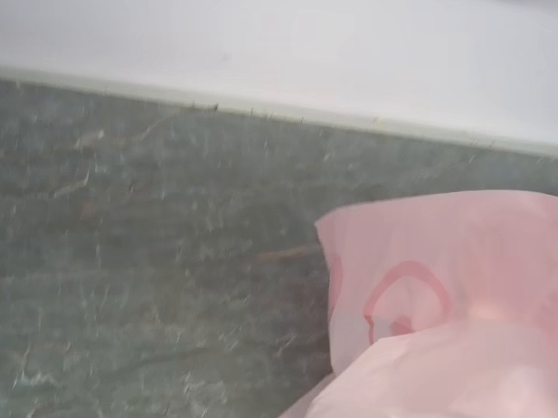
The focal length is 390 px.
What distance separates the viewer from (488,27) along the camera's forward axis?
47.6 cm

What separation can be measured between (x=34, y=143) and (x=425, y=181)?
465mm

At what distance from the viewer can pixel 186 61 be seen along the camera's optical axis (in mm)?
512

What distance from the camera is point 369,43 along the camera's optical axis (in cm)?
49.4

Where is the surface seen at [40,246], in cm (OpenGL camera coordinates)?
(-23.2, -3.6, -38.8)

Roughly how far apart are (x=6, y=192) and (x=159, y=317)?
204mm

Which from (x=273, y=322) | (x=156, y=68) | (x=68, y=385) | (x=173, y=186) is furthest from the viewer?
(x=156, y=68)

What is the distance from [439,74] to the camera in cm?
52.5

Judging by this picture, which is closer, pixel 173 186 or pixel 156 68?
pixel 173 186

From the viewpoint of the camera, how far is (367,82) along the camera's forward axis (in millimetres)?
534

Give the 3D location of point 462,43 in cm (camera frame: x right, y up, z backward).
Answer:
(22.2, 18.4, -49.3)

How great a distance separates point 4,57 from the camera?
0.506 m

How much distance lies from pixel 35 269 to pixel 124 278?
0.265 ft

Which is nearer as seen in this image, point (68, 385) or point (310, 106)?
point (68, 385)

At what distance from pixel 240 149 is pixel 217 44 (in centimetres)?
11.9

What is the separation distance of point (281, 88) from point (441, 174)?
0.779 feet

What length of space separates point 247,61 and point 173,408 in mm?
382

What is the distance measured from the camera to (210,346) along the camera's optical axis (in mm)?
363

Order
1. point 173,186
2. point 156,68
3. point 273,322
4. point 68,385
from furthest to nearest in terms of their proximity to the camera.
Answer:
point 156,68, point 173,186, point 273,322, point 68,385

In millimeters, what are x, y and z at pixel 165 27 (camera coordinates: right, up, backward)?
(-130, 193, -478)

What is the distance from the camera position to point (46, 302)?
361mm

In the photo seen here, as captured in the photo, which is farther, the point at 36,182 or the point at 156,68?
the point at 156,68

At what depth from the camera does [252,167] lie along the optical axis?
481 mm
